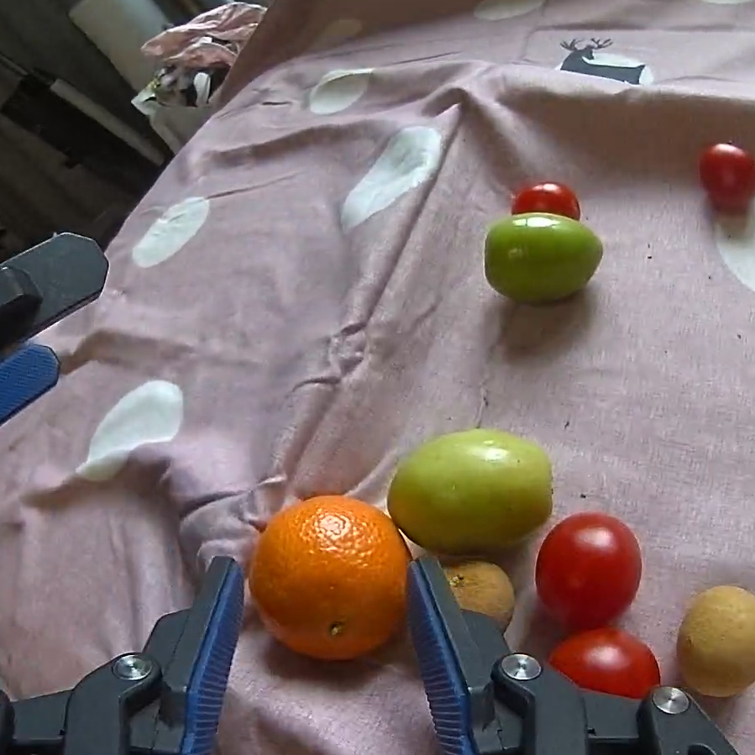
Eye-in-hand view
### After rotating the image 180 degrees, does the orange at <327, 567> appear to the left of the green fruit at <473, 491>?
No.

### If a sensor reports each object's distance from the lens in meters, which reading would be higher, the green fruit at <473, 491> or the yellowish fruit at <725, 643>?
The green fruit.

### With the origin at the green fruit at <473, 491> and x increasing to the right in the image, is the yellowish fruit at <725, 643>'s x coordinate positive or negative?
Positive.

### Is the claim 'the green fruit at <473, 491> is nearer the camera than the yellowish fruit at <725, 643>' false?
Yes.

